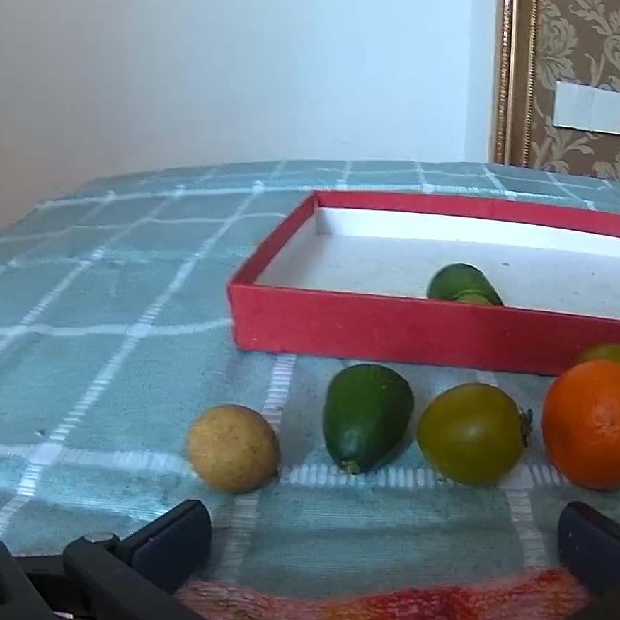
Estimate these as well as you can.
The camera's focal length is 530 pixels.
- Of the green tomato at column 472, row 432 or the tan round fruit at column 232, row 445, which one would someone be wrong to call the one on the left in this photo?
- The green tomato.
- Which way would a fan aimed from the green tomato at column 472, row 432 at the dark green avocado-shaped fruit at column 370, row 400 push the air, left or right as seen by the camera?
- Left.
